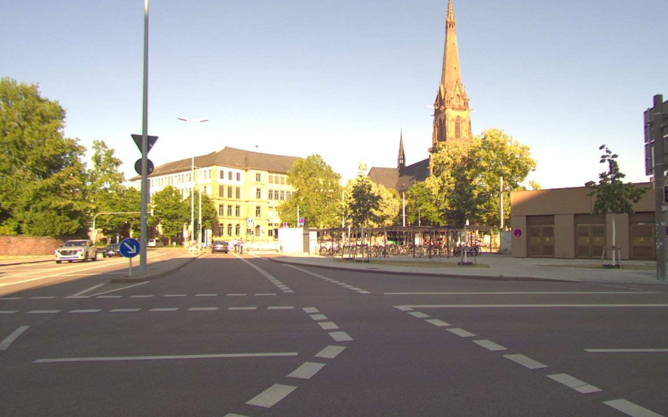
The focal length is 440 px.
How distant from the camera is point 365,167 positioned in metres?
27.5

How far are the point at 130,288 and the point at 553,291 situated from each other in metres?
11.5

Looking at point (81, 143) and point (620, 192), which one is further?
point (81, 143)

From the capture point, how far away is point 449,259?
118 feet

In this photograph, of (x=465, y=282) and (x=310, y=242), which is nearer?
(x=465, y=282)

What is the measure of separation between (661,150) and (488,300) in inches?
394

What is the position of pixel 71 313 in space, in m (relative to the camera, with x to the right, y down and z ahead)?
(-4.78, 1.87, 8.17)

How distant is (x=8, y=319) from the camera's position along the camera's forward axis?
769cm

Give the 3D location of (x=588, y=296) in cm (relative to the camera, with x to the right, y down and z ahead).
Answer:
(585, 198, 973)

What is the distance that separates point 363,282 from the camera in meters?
13.9

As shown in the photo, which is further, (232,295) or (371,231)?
(371,231)

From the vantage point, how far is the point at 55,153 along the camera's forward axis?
6038 centimetres

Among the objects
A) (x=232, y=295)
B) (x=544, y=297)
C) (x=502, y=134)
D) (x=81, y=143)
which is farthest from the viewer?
(x=502, y=134)

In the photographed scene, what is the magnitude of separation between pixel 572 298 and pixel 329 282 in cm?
708

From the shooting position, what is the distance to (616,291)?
11.0m

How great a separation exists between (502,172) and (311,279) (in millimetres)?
65377

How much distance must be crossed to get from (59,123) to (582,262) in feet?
226

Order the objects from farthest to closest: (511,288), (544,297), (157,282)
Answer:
(157,282) → (511,288) → (544,297)

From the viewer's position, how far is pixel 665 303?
8.68 metres

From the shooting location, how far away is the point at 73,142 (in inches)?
2386

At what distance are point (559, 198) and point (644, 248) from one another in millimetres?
5566

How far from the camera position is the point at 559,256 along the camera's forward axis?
27.9m

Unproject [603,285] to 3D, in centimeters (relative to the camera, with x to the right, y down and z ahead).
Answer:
(846, 235, 1325)
